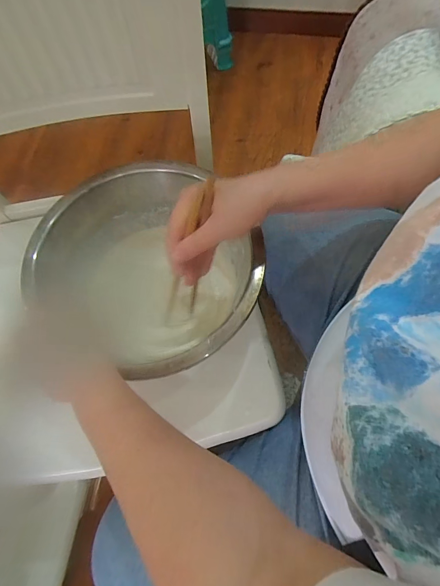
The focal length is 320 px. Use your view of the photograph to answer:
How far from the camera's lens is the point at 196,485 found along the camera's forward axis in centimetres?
18.6

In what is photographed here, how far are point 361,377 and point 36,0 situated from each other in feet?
1.70

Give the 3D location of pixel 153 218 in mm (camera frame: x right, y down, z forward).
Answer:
(-100, -111, 478)

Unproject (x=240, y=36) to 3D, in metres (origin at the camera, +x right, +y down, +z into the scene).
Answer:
(0.070, -0.896, 1.113)

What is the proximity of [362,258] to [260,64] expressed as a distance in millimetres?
1021

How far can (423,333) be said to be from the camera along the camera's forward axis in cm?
17.4

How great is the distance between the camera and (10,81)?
0.40 meters

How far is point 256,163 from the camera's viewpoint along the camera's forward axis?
1041 mm

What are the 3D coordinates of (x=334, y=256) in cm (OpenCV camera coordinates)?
(14.6, -4.6, 40.8)

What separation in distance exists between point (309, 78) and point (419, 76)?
2.647ft

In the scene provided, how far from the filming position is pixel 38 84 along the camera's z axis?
1.351 ft

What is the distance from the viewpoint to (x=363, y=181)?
0.980 feet

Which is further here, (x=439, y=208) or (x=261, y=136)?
(x=261, y=136)

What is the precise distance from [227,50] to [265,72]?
0.472 feet

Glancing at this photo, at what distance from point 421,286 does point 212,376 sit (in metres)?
0.28

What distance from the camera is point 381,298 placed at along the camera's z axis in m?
0.21

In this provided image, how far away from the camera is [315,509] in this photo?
0.32 m

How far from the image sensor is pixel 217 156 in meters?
1.02

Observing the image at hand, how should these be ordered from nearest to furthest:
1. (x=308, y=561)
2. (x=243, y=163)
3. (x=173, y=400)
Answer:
(x=308, y=561), (x=173, y=400), (x=243, y=163)

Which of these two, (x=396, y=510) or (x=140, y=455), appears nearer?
(x=396, y=510)

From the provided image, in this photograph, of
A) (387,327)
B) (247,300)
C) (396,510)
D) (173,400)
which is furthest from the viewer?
(173,400)

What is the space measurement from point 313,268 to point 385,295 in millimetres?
211

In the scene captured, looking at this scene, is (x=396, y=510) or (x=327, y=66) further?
(x=327, y=66)
